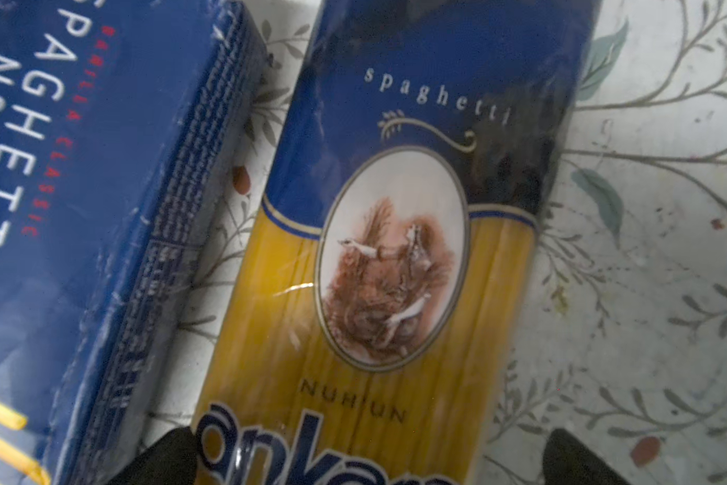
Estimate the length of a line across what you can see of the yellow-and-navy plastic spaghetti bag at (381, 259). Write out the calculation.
Actual span ≈ 7.7 cm
Opposite edges: (255, 226), (521, 297)
Apparent span = √((521 - 255)² + (297 - 226)²) = 275 px
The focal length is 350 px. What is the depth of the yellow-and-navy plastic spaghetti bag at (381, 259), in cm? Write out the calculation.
Depth = focal length × actual span / apparent span = 350 × 7.7 / 275 = 9.8 cm
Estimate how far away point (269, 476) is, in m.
0.09
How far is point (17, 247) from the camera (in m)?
0.08
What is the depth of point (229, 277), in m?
0.12
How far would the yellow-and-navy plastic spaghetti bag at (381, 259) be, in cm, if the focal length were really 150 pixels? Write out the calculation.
Depth = focal length × actual span / apparent span = 150 × 7.7 / 275 = 4.2 cm
